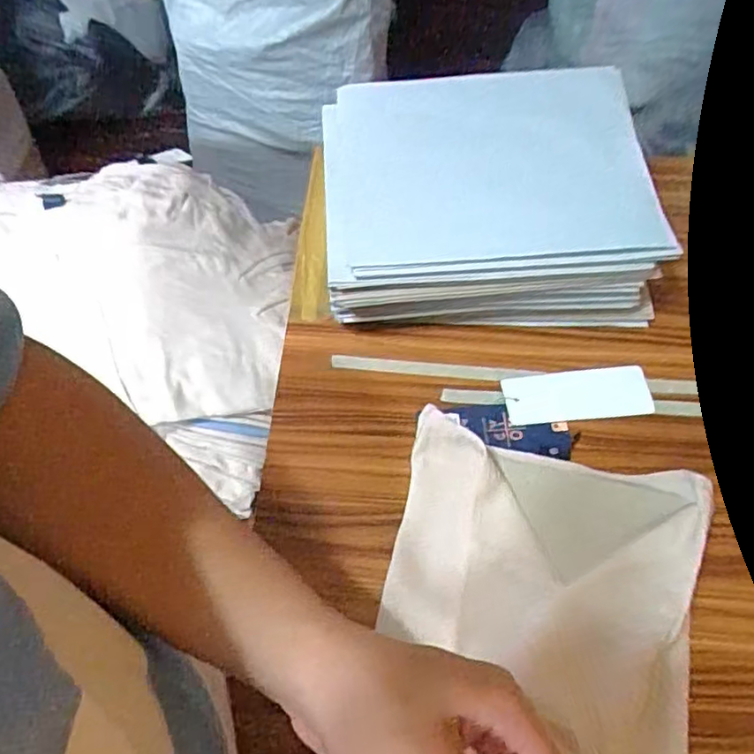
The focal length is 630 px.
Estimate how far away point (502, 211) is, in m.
0.51
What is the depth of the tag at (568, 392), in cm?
51.7
